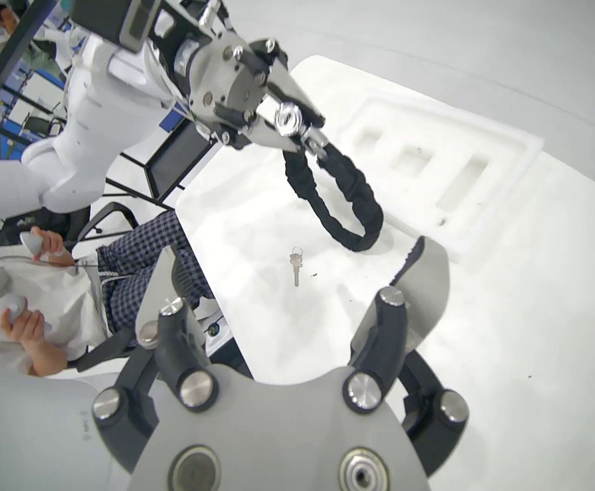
Operator: What distance separates the key located at x=296, y=268 from the camera? Tell me briefly.
Robot: 427 mm, roughly.
Operator: Please tell me the depth of pixel x=87, y=23 as seen from the camera. Tell me briefly.
Robot: About 106 mm from the camera.
Operator: Distance from the key located at x=296, y=268 to pixel x=67, y=367? Tell me briefly.
Robot: Estimated: 815 mm.
Operator: Give an estimate of the distance between pixel x=368, y=38 and pixel x=87, y=23. Tell me briefly.
Robot: Close to 1819 mm.
Operator: Which is the far one, pixel x=368, y=38 or pixel x=384, y=248? Answer in a sentence.
Robot: Pixel x=368, y=38 sits farther back.
